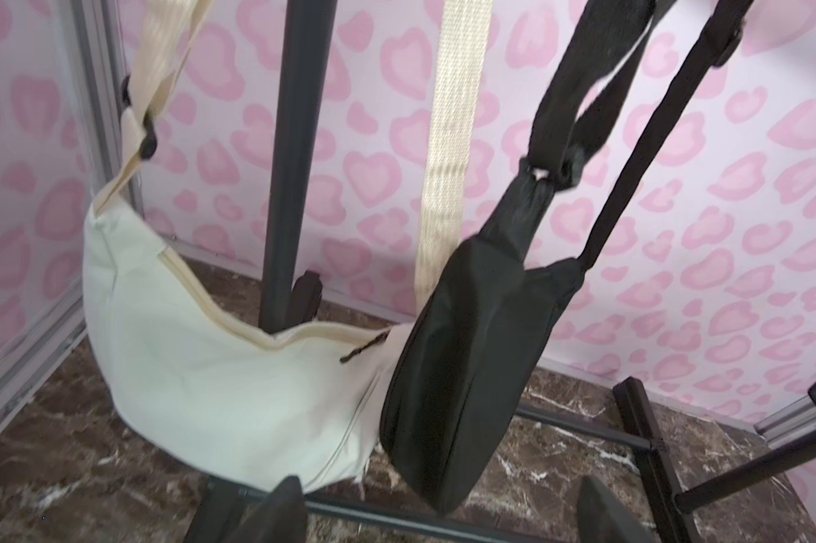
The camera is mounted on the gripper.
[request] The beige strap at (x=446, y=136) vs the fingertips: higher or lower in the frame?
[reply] The beige strap at (x=446, y=136) is higher in the frame.
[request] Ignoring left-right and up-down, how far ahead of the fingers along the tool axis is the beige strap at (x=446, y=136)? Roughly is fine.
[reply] 5 in in the pointing direction.
